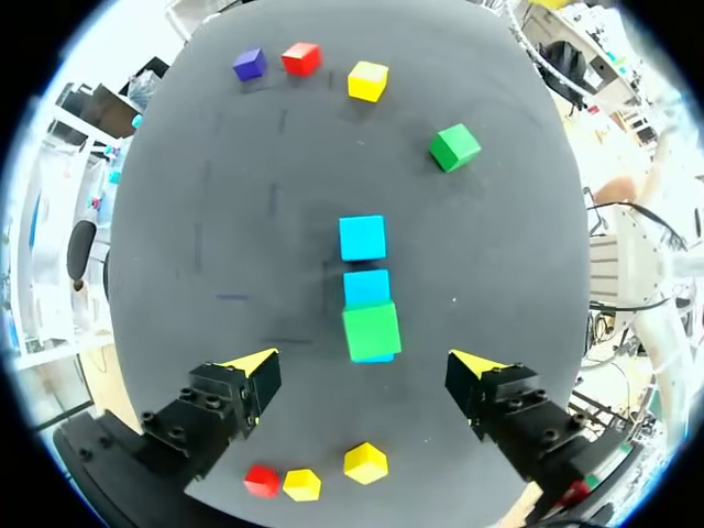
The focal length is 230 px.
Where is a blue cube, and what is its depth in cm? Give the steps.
Position in the image: (363, 241)
Edge pixels: (360, 216), (364, 259)
Apparent span = sqrt((364 - 360)**2 + (259 - 216)**2) = 43 px
True span ~ 3.1 cm
Distance = focal length * true span / apparent span = 230 * 3.1 / 43 = 16.6 cm
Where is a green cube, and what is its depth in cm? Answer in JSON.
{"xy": [455, 147], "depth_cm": 16.2}
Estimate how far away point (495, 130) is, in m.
0.194
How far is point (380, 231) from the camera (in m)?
0.160
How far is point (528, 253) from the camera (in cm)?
19.2
